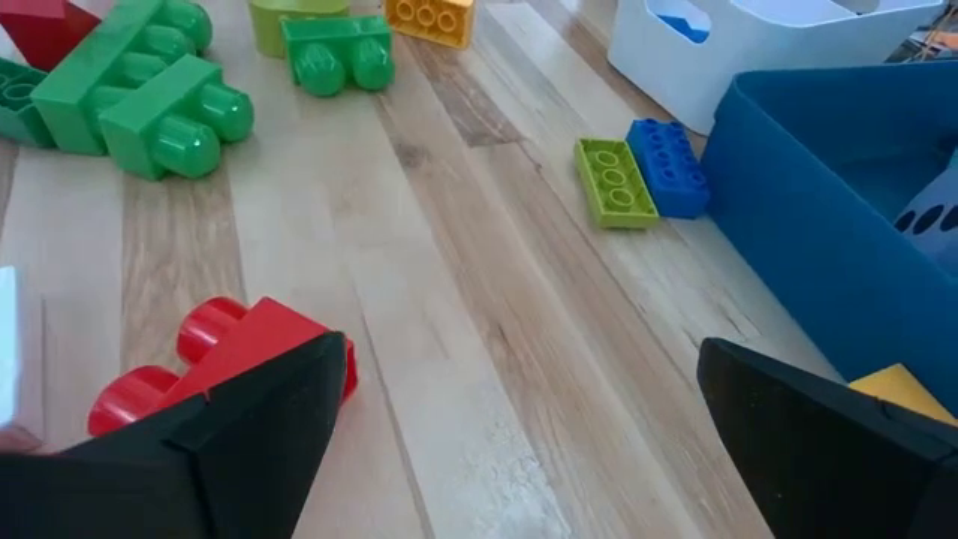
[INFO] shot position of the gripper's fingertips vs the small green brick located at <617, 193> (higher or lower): Lower.
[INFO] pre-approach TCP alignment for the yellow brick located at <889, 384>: 5.8 inches right, then 2.0 inches down.
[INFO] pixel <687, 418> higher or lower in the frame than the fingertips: Lower.
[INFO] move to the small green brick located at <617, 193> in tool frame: 2.6 inches right, then 0.1 inches up, then 6.7 inches forward.
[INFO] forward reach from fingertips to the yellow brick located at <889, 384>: 2.5 inches.
